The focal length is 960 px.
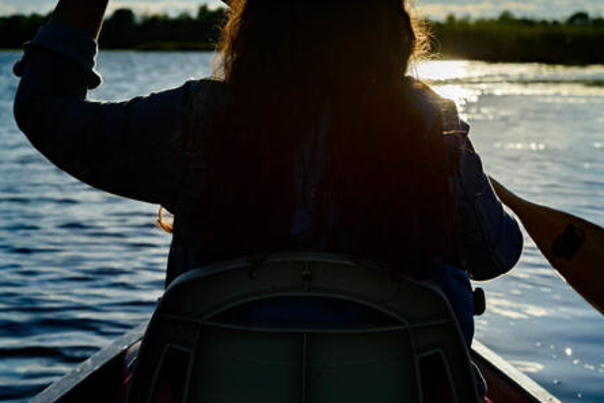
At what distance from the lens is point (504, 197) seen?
10.5 ft

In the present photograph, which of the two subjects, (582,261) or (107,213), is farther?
(107,213)

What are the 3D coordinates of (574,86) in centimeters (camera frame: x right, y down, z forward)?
(928, -392, 3244)

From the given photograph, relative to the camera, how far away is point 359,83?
6.16 ft

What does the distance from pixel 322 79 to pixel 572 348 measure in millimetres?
4085

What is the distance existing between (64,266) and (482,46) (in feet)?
164

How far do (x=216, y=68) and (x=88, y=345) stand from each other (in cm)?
387

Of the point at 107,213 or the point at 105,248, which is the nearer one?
the point at 105,248

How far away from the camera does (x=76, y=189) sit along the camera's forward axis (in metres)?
12.1

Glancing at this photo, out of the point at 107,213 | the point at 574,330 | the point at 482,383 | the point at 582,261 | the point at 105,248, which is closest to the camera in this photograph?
the point at 482,383

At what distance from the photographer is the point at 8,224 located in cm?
956

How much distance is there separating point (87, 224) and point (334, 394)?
8.14m

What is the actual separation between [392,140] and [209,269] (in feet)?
1.38

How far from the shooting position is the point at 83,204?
10988mm

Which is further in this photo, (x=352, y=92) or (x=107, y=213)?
(x=107, y=213)

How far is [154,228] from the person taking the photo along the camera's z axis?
955 centimetres

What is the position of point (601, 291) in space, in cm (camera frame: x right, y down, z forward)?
(98, 29, 315)

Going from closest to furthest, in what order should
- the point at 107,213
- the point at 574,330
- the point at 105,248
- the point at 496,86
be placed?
the point at 574,330
the point at 105,248
the point at 107,213
the point at 496,86

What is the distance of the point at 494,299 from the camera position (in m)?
6.65

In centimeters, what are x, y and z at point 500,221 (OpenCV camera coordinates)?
(40, 4, 194)

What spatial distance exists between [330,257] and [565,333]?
4.43 metres

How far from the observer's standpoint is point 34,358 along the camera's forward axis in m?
5.45

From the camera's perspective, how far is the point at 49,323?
20.0 feet
